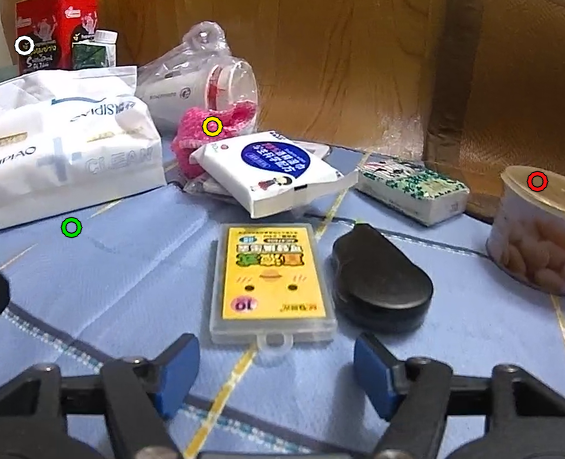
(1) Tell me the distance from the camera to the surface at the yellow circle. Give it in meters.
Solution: Approximately 0.312 metres.
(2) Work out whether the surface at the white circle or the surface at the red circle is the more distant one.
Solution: The surface at the white circle.
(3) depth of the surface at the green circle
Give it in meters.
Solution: Approximately 0.257 metres.
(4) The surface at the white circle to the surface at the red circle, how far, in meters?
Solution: Approximately 0.583 metres.
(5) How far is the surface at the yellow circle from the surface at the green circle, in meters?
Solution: Approximately 0.134 metres.
